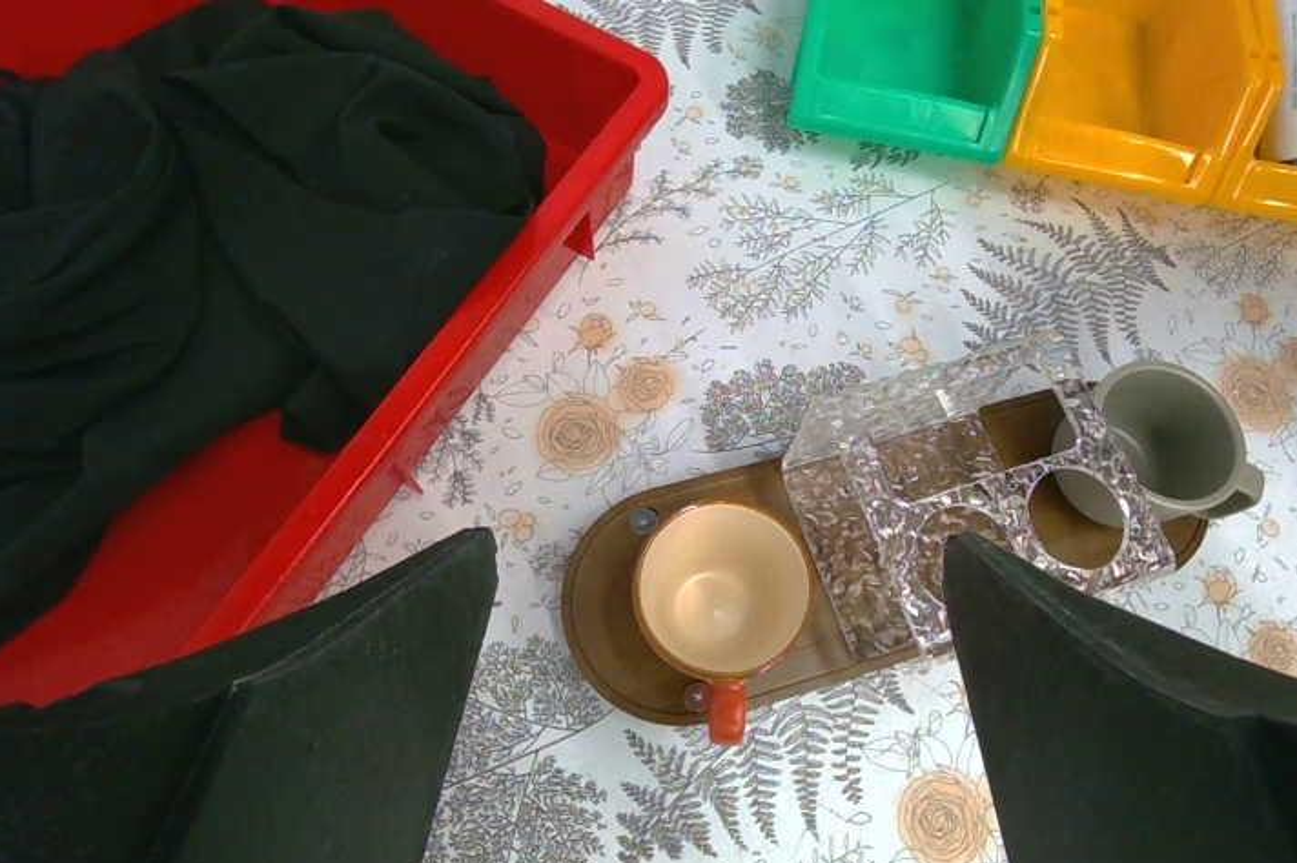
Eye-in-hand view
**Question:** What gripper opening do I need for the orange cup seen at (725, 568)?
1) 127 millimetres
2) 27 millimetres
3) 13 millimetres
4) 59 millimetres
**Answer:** 4

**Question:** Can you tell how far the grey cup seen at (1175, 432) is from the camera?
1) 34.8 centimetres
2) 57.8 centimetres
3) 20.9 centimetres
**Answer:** 1

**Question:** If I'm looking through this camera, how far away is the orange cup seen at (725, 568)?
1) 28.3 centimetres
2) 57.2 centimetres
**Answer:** 1

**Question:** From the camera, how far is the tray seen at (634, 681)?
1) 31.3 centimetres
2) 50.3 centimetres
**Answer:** 1

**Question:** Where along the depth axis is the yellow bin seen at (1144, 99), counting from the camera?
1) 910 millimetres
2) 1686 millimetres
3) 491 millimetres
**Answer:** 3

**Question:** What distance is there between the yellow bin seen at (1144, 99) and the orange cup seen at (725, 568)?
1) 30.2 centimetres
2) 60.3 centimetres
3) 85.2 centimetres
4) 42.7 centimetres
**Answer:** 4

